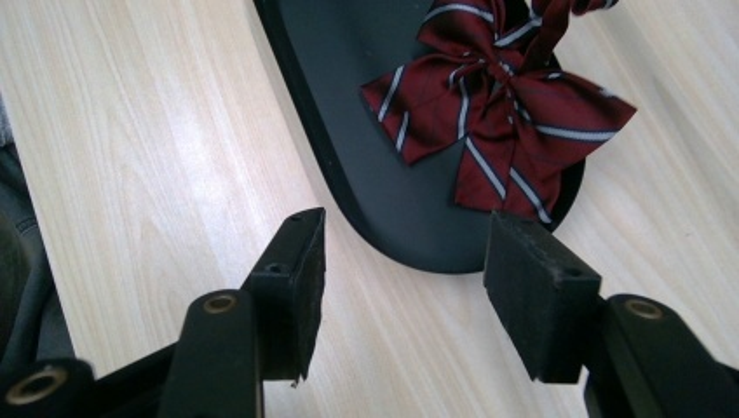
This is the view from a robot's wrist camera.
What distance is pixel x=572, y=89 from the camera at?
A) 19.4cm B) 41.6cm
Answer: A)
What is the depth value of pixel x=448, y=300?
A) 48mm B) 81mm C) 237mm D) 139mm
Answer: C)
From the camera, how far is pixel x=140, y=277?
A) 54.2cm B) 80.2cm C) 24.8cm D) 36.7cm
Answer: C)
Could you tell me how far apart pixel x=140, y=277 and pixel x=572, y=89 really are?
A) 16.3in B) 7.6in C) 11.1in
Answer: C)
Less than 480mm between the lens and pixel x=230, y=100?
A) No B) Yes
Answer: B)
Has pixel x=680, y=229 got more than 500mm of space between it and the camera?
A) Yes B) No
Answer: B)
